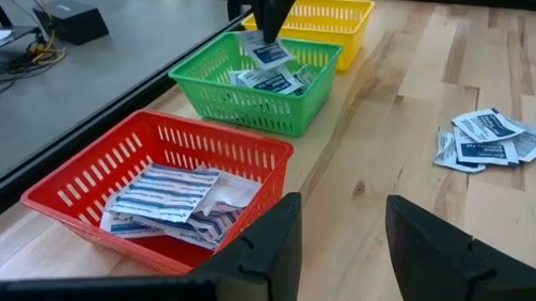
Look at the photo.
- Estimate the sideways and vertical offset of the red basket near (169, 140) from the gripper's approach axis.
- To center the red basket near (169, 140) on the tool axis, the gripper moves 138 mm left and 40 mm down.
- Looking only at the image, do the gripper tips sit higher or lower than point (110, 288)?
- In the image, the gripper tips appear higher than point (110, 288).
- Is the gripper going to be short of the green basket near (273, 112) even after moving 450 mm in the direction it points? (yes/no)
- No
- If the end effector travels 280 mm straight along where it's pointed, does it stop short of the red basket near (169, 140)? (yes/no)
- No
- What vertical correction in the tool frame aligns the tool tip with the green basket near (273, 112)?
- In gripper coordinates, the vertical correction needed to align with the green basket near (273, 112) is 25 mm down.
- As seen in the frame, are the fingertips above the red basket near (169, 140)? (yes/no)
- No.
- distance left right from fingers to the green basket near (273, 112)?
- The off-center distance of the green basket near (273, 112) from the gripper centerline is 51 mm left.
